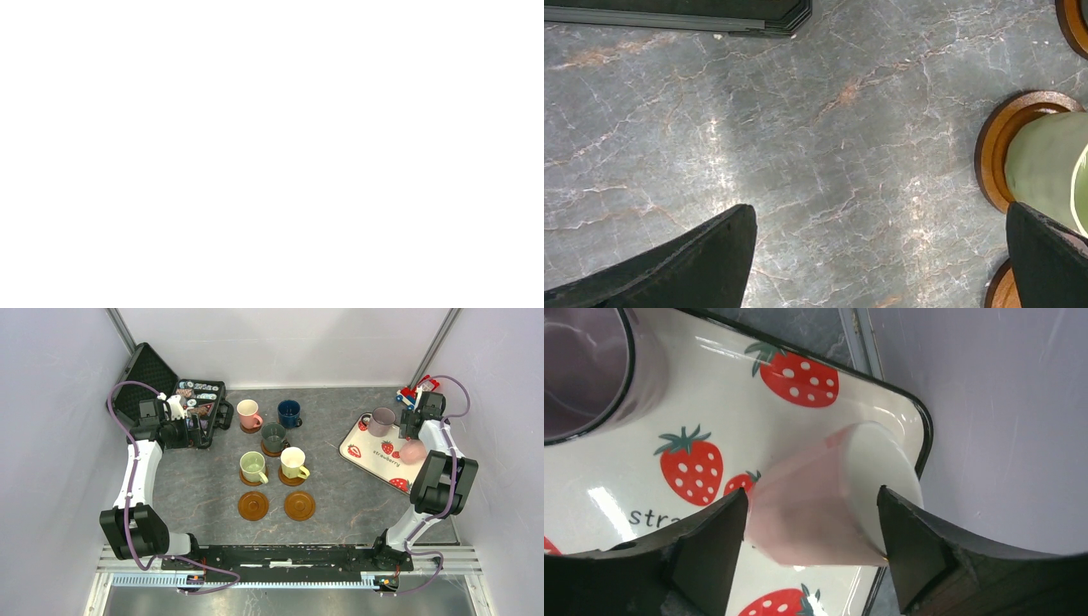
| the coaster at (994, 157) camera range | 33 centimeters |
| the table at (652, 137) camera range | 31 centimeters |
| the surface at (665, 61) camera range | 30 centimeters |
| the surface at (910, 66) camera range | 32 centimeters |
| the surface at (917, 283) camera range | 35 centimeters |
